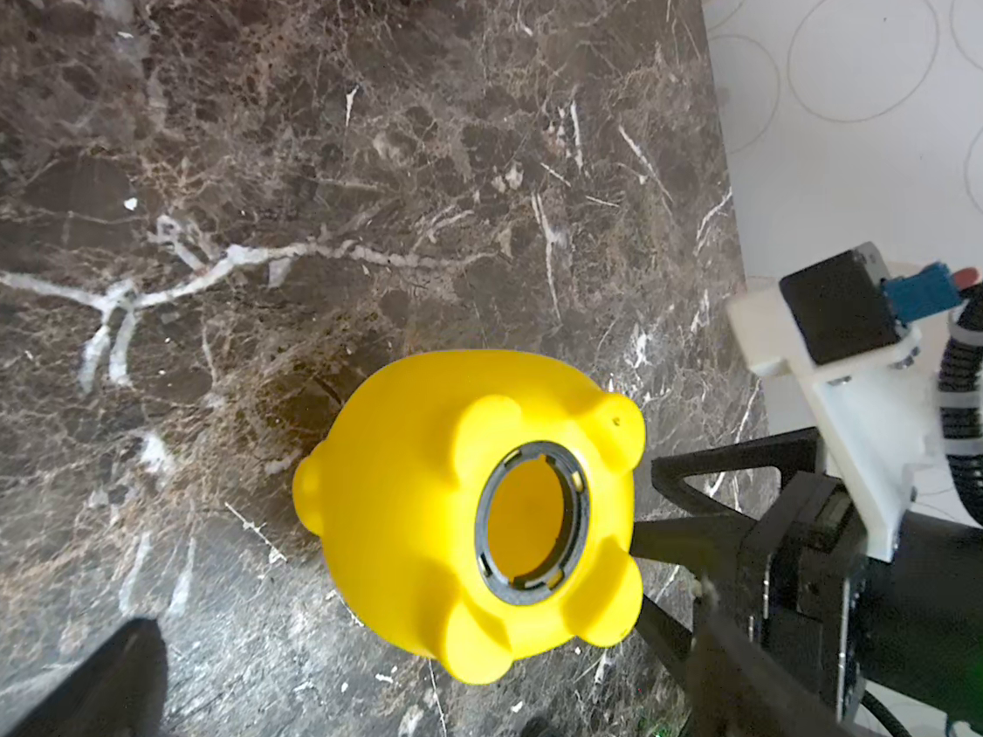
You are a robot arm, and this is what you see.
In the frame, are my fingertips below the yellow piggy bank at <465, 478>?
yes
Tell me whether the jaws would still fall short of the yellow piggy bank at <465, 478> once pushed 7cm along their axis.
no
